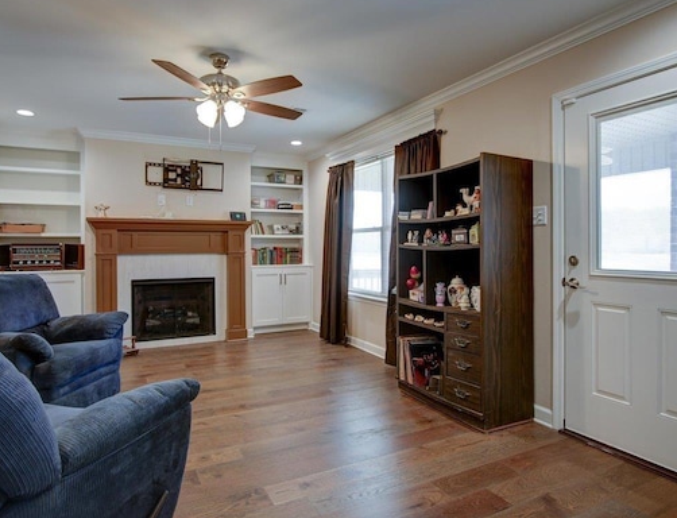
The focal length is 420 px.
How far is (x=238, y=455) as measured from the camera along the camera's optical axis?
2354mm

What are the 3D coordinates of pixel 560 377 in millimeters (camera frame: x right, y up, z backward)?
(1411, -751, -2697)

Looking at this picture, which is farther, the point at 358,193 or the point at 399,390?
the point at 358,193

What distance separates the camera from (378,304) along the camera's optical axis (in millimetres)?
4519

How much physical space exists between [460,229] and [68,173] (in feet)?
14.6

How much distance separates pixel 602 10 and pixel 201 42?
237 cm

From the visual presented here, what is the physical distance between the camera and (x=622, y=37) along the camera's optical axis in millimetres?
2368

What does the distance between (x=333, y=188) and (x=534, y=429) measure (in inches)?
133

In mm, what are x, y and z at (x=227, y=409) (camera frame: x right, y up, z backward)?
(-805, -1084, -3018)

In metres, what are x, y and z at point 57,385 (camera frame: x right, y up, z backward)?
(-1.64, -0.74, -2.43)

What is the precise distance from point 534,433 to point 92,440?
2499mm

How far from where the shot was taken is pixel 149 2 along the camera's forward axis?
7.28 feet

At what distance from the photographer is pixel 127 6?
88.8 inches

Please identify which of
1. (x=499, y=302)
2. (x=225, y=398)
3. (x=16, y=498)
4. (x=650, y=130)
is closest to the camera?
(x=16, y=498)

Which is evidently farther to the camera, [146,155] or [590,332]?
[146,155]

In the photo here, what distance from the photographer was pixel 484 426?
8.74 feet

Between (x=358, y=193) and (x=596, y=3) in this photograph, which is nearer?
(x=596, y=3)

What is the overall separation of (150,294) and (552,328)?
14.1 feet

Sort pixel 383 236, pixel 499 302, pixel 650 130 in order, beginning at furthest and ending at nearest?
pixel 383 236, pixel 499 302, pixel 650 130

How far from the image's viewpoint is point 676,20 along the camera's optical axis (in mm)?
2148

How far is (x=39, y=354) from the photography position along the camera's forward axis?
7.85 feet

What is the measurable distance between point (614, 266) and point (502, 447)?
1.23 meters

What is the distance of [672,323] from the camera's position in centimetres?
219
